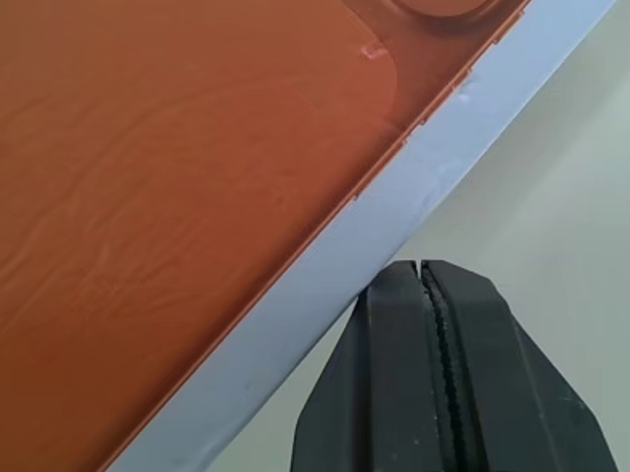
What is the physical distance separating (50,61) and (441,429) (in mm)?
73

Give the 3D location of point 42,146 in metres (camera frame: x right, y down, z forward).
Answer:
(-0.038, -0.013, 0.092)

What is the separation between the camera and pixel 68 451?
89 mm

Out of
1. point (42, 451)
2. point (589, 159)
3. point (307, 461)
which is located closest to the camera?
point (307, 461)

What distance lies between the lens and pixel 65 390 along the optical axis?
90 millimetres

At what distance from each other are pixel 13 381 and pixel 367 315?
0.165ft

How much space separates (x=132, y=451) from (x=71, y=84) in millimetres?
52

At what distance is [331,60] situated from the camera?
0.312 ft

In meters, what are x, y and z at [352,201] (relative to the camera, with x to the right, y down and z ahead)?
(0.005, -0.005, 0.090)

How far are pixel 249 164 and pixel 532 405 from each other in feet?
0.170

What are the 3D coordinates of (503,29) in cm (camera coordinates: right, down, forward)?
(2.9, -3.1, 9.4)

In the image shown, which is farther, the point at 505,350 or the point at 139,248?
the point at 139,248

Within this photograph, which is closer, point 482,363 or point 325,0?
point 482,363

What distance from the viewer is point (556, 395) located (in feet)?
0.215

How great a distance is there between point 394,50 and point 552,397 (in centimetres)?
5.6

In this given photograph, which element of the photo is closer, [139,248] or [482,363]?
[482,363]

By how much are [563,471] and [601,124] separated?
0.092 m

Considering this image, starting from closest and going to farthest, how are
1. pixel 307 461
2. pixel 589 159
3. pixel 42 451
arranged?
pixel 307 461, pixel 42 451, pixel 589 159

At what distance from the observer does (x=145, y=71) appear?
9.3 cm

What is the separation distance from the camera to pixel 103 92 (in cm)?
9.3

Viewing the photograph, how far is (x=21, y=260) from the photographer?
0.297ft

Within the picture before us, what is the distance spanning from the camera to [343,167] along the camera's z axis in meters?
0.095

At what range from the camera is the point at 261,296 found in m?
0.089
